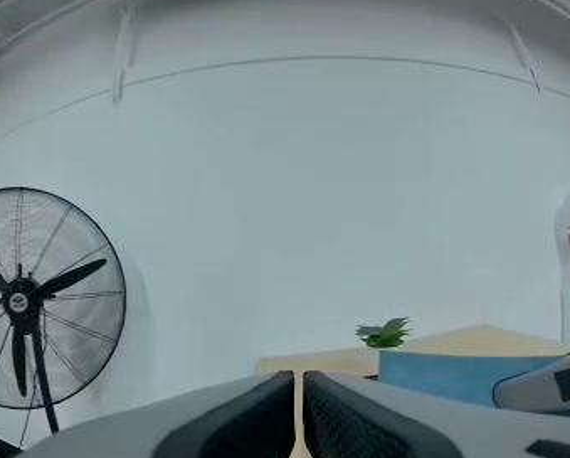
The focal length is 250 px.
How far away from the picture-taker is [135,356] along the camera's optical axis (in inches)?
35.45

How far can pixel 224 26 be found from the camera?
1.21m

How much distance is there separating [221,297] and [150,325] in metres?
0.33

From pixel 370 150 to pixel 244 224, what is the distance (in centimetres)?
61.5

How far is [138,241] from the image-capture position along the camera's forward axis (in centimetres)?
98.8

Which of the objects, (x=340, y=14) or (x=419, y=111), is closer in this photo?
(x=419, y=111)

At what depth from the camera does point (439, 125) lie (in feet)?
3.48

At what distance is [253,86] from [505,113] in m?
1.36

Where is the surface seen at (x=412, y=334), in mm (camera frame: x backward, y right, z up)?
(-896, 511, -416)

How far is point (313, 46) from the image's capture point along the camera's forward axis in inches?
45.63

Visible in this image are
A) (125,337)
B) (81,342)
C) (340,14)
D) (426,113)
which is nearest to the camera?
(81,342)

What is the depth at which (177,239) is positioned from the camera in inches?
38.83

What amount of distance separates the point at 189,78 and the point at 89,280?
101.8cm

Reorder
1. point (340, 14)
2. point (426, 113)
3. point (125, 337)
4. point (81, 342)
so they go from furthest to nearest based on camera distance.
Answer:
point (340, 14), point (426, 113), point (125, 337), point (81, 342)

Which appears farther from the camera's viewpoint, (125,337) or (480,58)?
(480,58)

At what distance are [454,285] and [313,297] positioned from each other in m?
0.60

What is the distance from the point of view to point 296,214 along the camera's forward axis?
99.4 centimetres

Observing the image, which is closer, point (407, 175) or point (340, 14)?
point (407, 175)

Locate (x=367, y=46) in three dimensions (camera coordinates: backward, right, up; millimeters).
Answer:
(-1158, 422, 969)

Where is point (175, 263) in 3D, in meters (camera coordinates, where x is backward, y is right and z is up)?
(-0.969, -0.438, -0.134)

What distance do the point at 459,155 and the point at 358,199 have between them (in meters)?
0.57

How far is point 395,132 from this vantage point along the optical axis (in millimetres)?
1055

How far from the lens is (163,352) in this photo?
0.90 meters
